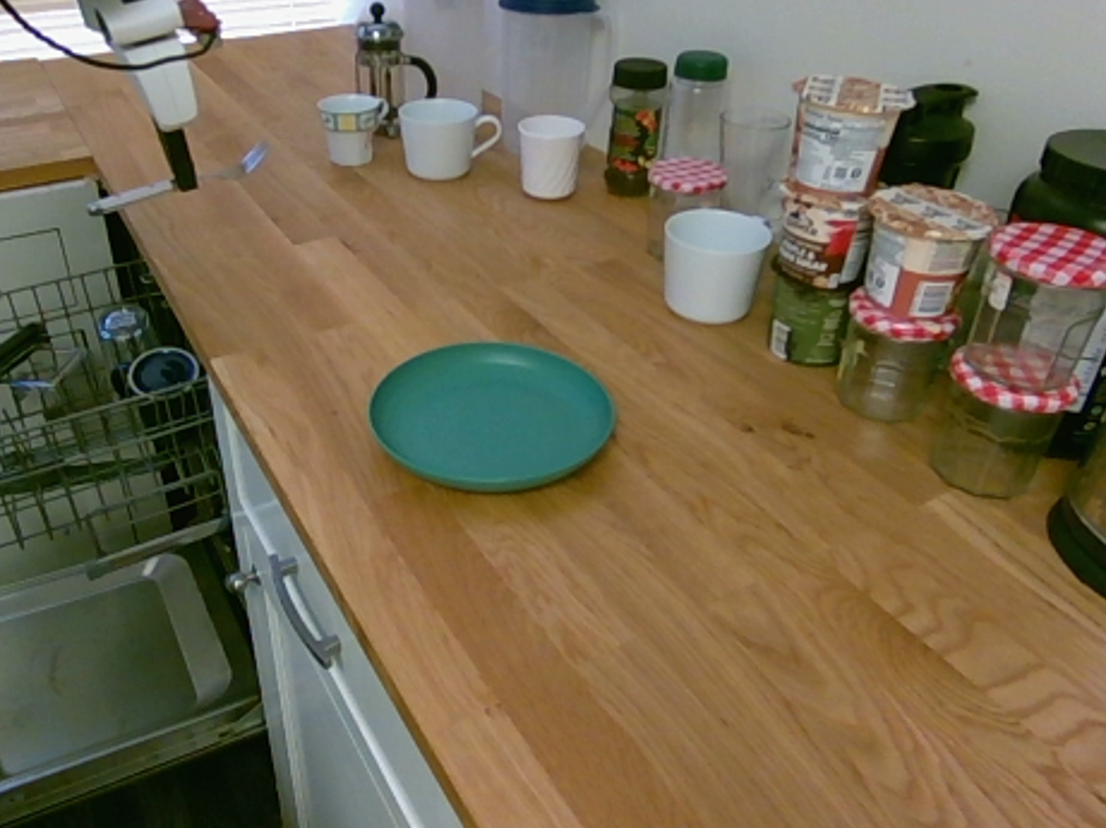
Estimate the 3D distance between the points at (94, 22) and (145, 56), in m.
0.06
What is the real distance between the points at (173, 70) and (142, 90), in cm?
3.2
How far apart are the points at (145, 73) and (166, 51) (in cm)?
2.7
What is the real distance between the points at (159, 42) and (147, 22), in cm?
2.0
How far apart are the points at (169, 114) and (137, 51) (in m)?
0.06
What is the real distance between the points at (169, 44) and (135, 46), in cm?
2.8
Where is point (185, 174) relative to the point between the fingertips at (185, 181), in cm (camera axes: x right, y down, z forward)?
0.5, -0.4, -1.5
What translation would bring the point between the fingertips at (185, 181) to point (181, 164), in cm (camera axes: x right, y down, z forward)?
0.3, -1.2, -2.5
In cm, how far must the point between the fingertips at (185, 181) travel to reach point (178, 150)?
4.5
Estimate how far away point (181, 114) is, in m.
0.84
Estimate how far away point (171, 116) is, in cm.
83.4
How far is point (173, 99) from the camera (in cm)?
82.8
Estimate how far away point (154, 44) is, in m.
0.81
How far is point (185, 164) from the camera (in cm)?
95.4
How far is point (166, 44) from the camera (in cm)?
81.2
